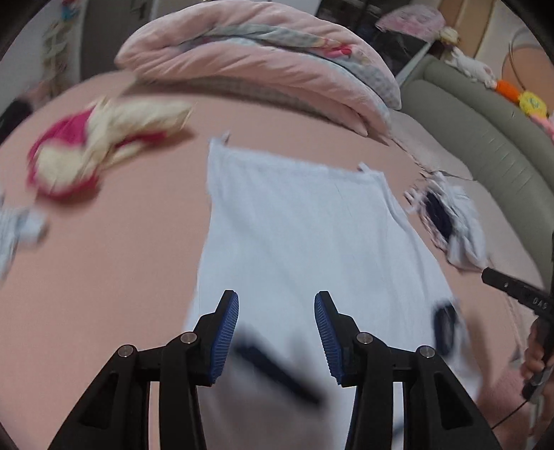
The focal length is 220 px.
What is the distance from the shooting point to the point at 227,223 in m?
0.257

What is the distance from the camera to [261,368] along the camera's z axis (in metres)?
0.159

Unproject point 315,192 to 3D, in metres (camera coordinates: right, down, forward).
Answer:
(0.062, -0.051, 0.343)

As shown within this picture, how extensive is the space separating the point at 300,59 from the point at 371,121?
30.6 centimetres

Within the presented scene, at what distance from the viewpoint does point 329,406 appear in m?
0.144

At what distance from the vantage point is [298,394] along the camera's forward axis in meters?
0.149

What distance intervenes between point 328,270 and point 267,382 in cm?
14.3

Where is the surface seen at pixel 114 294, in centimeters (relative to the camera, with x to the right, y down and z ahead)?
(-15.8, 6.5, 16.2)

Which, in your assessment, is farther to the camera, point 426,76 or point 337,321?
point 426,76

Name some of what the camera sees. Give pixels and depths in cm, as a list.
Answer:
- pink bed (111,280): 16.9 cm
- navy strip (275,369): 16.1 cm
- white garment (296,223): 28.6 cm

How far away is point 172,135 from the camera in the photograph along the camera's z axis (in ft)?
1.186

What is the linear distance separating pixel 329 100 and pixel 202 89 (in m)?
0.400

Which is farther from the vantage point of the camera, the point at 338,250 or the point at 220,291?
the point at 338,250

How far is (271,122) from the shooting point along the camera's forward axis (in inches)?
19.35

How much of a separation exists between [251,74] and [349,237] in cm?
51.4

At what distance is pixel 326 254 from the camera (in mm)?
264

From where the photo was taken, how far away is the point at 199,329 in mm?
80

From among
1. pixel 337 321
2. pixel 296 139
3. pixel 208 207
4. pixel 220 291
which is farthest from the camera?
pixel 296 139
